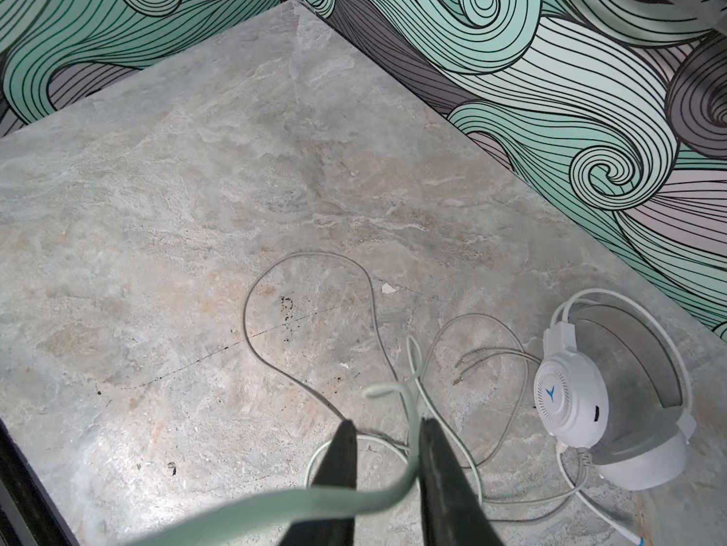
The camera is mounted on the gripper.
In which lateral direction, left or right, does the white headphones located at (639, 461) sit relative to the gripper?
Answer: Going by the photo, right.
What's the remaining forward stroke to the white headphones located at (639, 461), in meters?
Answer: Approximately 0.146 m.
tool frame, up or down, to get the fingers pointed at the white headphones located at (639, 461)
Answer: Move down.
